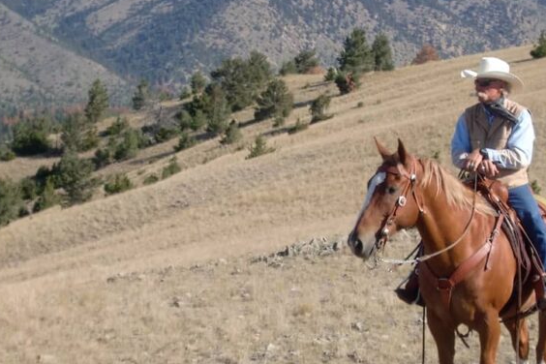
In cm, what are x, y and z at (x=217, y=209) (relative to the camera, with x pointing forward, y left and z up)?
(2949, 209, -104)

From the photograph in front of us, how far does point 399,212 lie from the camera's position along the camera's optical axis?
564cm

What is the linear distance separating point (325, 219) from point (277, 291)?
41.9 feet

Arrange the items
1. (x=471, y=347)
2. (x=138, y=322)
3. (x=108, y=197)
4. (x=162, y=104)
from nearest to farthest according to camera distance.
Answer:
(x=471, y=347)
(x=138, y=322)
(x=108, y=197)
(x=162, y=104)

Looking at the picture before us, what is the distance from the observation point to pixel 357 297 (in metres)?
11.1

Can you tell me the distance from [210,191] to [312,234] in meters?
13.1

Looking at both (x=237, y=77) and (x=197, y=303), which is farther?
(x=237, y=77)

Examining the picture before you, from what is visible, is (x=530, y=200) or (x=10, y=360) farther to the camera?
(x=10, y=360)

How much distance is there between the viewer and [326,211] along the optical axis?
25843mm

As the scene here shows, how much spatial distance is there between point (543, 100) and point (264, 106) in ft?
84.9

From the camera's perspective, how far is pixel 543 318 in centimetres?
699

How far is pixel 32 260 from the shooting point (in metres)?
27.7

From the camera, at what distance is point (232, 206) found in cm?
2940

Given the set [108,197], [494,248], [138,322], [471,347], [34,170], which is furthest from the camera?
[34,170]

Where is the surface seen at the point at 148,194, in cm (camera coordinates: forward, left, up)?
(3379, 535, -52)

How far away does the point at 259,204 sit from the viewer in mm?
28817

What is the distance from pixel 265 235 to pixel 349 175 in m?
8.18

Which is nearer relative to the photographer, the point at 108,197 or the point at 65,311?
the point at 65,311

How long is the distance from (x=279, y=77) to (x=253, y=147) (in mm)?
31808

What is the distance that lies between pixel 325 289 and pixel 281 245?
244 inches

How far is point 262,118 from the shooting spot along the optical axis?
57592 mm

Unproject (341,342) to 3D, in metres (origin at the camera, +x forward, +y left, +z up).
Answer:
(9.28, -0.82, -1.92)

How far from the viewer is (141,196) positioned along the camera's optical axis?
3374 centimetres
